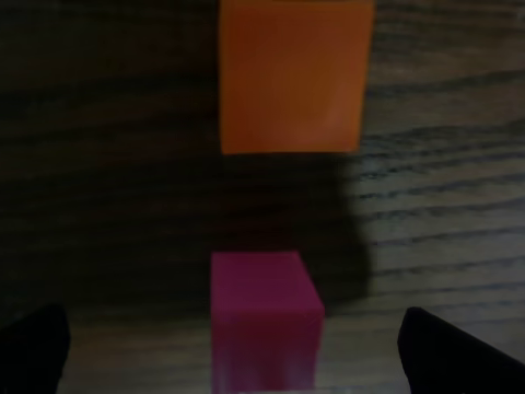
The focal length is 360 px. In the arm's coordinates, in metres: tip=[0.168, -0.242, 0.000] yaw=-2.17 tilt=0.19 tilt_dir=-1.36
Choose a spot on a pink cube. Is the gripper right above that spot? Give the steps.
Pink cube: pixel (264, 312)
Where the gripper would land: (230, 329)
Error right in the image ≈ 0.006 m
Error up in the image ≈ 0.015 m
Image right, in the arm's axes = (cos(yaw), sin(yaw)) = (cos(-2.17), sin(-2.17)) = (-0.564, -0.826)
Image up, in the arm's axes = (-sin(yaw), cos(yaw)) = (0.826, -0.564)
Move = error right · image right + error up · image up = 0.006 · (-0.564, -0.826) + 0.015 · (0.826, -0.564) = (0.009, -0.013) m
Goal = tip + move = (0.168, -0.242) + (0.009, -0.013) = (0.177, -0.255) m
Distance to move = √(0.009² + (-0.013)²) = 0.016 m
Lined up (within 0.02 m)? 0.016 < 0.02, so yes
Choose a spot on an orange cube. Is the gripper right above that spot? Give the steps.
Orange cube: pixel (294, 74)
Where the gripper would land: (230, 329)
Error right in the image ≈ 0.010 m
Error up in the image ≈ 0.065 m
Image right, in the arm's axes = (cos(yaw), sin(yaw)) = (cos(-2.17), sin(-2.17)) = (-0.564, -0.826)
Image up, in the arm's axes = (-sin(yaw), cos(yaw)) = (0.826, -0.564)
Move = error right · image right + error up · image up = 0.010 · (-0.564, -0.826) + 0.065 · (0.826, -0.564) = (0.048, -0.045) m
Goal = tip + move = (0.168, -0.242) + (0.048, -0.045) = (0.216, -0.287) m
Distance to move = √(0.048² + (-0.045)²) = 0.066 m
Lined up (within 0.02 m)? 0.066 ≥ 0.02, so no
